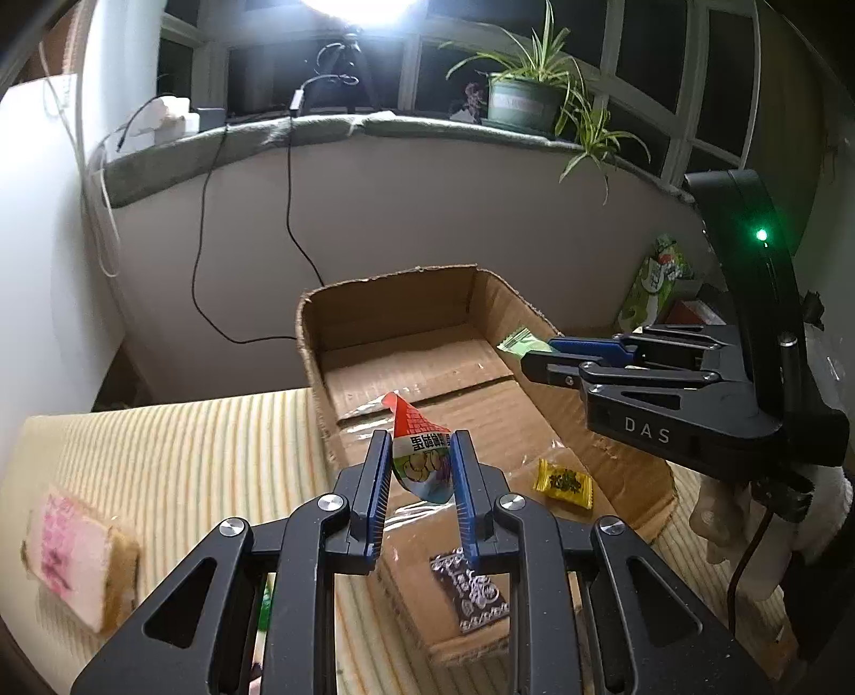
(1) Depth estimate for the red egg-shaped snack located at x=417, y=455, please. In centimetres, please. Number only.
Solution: 10.5
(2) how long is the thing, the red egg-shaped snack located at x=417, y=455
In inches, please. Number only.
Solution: 1.4
